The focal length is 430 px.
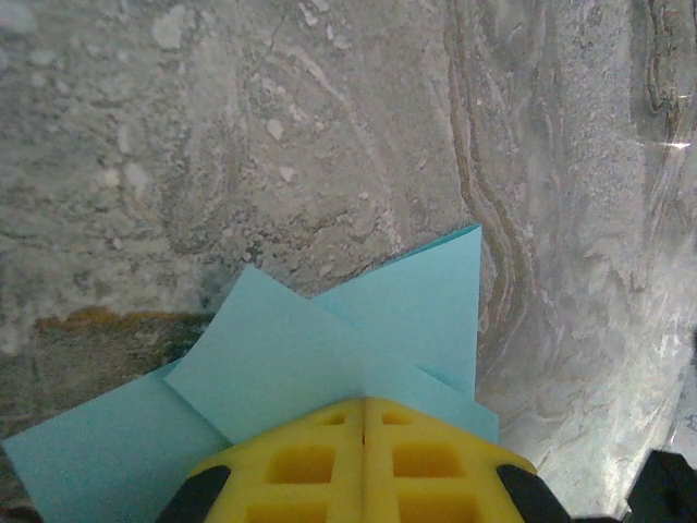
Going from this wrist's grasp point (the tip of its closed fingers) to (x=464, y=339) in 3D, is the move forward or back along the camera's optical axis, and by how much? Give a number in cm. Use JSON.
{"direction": "forward", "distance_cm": 2.0}

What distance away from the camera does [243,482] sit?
0.060m

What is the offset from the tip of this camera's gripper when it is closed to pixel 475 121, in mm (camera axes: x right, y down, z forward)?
(26, -67, 4)

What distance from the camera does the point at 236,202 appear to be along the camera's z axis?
0.062 meters

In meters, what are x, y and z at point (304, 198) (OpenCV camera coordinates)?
(-0.008, -0.010, 0.070)

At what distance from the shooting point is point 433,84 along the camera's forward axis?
85 mm

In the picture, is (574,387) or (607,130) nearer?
(607,130)

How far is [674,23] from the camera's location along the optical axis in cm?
17.5

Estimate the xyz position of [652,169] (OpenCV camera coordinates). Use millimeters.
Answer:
(145, -45, 205)

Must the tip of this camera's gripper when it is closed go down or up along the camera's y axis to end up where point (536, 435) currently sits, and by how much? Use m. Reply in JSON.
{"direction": "down", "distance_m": 0.040}

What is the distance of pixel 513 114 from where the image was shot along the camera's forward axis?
108 mm

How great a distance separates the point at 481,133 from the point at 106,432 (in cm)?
9.3

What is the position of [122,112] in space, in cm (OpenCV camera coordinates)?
(-2.7, -1.7, 5.0)

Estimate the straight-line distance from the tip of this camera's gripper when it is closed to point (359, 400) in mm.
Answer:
8

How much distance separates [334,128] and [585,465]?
290 mm

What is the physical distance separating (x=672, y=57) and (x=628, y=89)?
0.051 metres

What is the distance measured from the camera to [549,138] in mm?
124

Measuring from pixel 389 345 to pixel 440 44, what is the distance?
0.062m

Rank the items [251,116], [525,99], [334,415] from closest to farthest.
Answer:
1. [251,116]
2. [334,415]
3. [525,99]

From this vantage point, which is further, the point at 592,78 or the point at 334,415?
the point at 592,78

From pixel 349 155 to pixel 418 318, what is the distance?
0.042 meters

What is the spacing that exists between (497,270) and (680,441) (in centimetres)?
69.9

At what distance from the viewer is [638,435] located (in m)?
0.388

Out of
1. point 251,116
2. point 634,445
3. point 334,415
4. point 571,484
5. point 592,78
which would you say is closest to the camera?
point 251,116

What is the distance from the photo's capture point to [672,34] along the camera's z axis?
17.7 cm

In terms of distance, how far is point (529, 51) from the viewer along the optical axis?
10.6 cm

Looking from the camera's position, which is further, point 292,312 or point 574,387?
point 574,387
